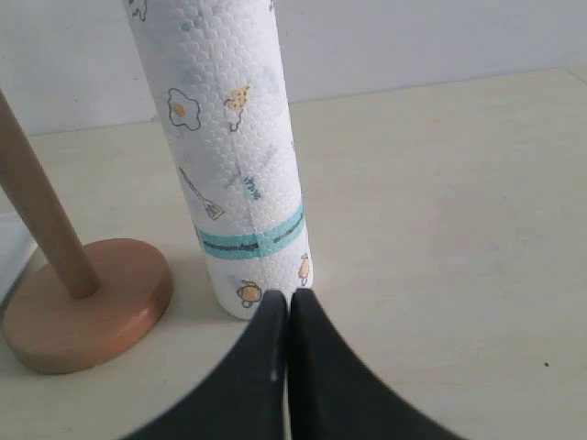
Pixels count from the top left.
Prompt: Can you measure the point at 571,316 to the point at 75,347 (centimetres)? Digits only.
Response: 34.5

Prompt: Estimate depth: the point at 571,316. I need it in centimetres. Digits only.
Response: 31.1

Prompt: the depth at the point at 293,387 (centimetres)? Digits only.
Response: 10.0

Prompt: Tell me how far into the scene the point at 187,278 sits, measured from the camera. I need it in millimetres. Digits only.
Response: 398

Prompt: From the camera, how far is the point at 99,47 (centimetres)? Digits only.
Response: 63.9

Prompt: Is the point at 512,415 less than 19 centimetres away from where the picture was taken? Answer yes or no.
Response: no

